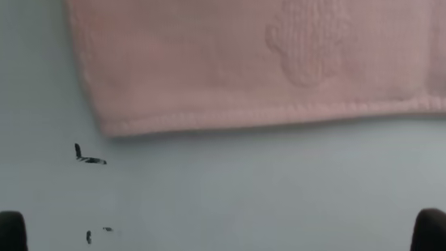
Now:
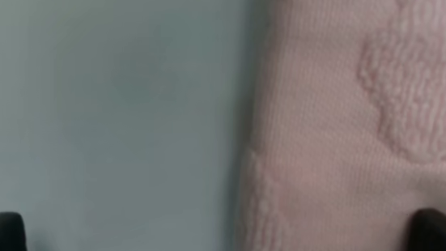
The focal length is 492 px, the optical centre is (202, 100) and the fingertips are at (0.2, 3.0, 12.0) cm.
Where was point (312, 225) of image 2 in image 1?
[110, 30]
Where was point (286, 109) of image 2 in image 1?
out of view
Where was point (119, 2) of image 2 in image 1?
out of view
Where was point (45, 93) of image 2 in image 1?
out of view
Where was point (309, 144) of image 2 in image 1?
out of view
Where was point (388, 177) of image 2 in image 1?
out of view
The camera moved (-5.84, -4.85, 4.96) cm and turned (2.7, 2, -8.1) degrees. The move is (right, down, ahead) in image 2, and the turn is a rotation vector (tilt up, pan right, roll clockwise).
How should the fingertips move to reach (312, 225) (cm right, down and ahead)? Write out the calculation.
In image 1: (110, 30)
Lens distortion: small
Corrected for the turn = (110, 30) rotated by (-2.7, -2, 8.1) degrees = (102, 40)
Parallax in x = 102 - 312 = -210 px
Pixels from centre = 102 - 202 = -100 px
Depth = (focal length * move right - pixels from centre * move ahead) / parallax = (492 * (-5.84) - (-100) * 4.96) / (-210) = (-2873.28 - (-496)) / (-210) = -2377.28 / (-210) = 11.3 cm
Right of the camera = (x - centre x) * depth / focal length = (312 - 202) * 11.3 / 492 = 2.5 cm
Down from the camera = (y - centre y) * depth / focal length = (225 - 100) * 11.3 / 492 = 2.9 cm
Offset = (right, down, depth) - fingertips = (2.5, 2.9, 11.3) - (0.2, 3.0, 12.0) = (2.3, -0.1, -0.7) cm
Between the fingers? maybe
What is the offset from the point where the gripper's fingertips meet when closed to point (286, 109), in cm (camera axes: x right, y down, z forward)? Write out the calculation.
In image 1: out of view, so can't triangulate
Depth ≈ 10.9 cm
Right of the camera = (x - centre x) * depth / focal length = (286 - 202) * 10.9 / 492 = 1.9 cm
Down from the camera = (y - centre y) * depth / focal length = (109 - 100) * 10.9 / 492 = 0.2 cm
Offset = (right, down, depth) - fingertips = (1.9, 0.2, 10.9) - (0.2, 3.0, 12.0) = (1.7, -2.8, -1.1) cm
Between the fingers? no
